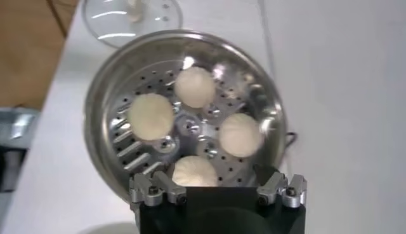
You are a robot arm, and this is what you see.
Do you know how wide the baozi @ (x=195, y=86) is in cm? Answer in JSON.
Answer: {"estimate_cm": 7.5}
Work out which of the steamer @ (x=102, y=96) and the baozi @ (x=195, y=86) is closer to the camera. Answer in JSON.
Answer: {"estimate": "steamer"}
